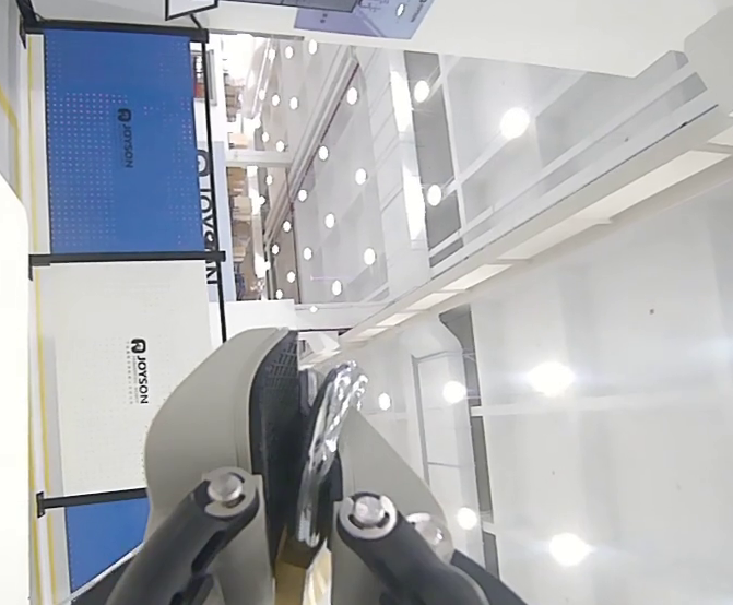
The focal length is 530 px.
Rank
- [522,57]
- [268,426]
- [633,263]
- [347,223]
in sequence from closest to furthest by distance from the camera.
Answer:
1. [268,426]
2. [522,57]
3. [633,263]
4. [347,223]

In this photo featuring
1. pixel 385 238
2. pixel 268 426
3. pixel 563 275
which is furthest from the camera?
pixel 385 238

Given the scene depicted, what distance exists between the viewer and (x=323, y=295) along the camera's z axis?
719.7 cm

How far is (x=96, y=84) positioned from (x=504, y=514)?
518.5cm

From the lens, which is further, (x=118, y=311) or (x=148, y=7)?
(x=148, y=7)

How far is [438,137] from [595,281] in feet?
7.634

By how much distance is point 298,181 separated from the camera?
24.035 ft

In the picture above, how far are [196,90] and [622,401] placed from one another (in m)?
4.170

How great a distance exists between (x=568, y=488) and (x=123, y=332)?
4.139 m

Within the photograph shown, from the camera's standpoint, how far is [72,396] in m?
2.787

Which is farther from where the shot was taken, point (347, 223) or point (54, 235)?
point (347, 223)

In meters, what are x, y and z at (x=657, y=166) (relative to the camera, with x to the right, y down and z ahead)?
(2.251, -1.042, 4.417)

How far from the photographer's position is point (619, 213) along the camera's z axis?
4929 mm

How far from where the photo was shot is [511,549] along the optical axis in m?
5.232

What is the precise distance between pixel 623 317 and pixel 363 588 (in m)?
5.170

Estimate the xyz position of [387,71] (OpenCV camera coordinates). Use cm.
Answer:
(21.1, -249.1, 610.4)

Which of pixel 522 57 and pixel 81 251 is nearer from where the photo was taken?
pixel 81 251

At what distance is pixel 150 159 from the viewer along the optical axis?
10.483ft

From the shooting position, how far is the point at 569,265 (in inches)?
202.89

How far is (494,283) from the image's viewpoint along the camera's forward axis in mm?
5730

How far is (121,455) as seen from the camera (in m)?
2.785

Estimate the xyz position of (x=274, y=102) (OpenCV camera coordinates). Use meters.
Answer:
(-1.188, -2.559, 7.022)

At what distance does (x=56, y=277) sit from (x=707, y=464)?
4877mm
